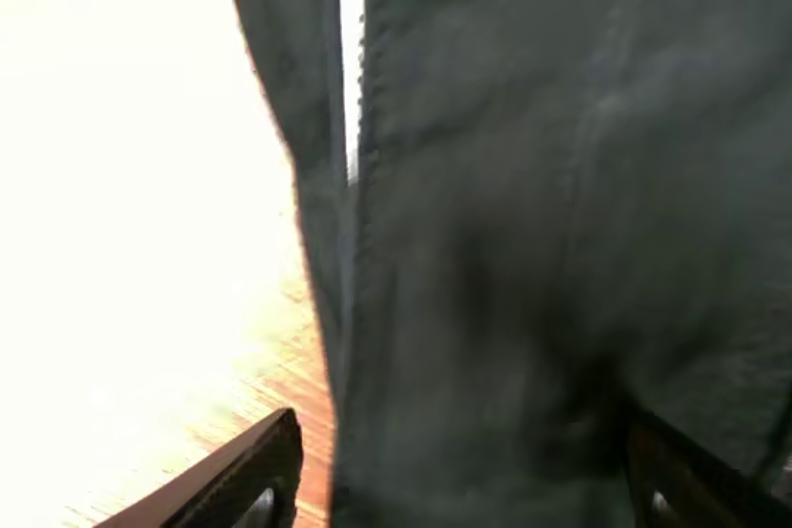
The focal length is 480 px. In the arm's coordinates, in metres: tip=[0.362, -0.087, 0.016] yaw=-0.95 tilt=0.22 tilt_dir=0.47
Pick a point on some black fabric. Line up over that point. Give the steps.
Black fabric: at (644, 160)
Where the gripper would land: (460, 383)
Offset right in the image ≈ 0.039 m
Offset up in the image ≈ 0.053 m
Image right, in the arm's axes = (cos(yaw), sin(yaw)) = (cos(-0.95), sin(-0.95)) = (0.582, -0.813)
Image up, in the arm's axes = (-sin(yaw), cos(yaw)) = (0.813, 0.582)
Move = offset right × image right + offset up × image up = 0.039 × (0.582, -0.813) + 0.053 × (0.813, 0.582) = (0.066, -0.001) m
Target = tip + move = (0.362, -0.087) + (0.066, -0.001) = (0.428, -0.088) m
Length of the move = √(0.066² + (-0.001)²) = 0.066 m
Lined up already (within 0.02 m)? 0.066 ≥ 0.02, so no
